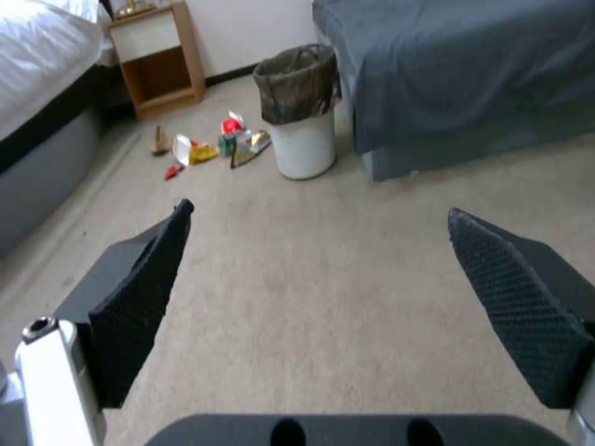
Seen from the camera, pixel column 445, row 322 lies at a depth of fifty-two centimetres.
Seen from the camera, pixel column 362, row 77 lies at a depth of seventy-one centimetres.
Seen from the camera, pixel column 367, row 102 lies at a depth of seventy-two centimetres.
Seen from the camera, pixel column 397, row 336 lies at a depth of fifty-two centimetres.
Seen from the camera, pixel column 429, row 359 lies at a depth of forty-eight centimetres.
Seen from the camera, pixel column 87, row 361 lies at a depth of seven centimetres.
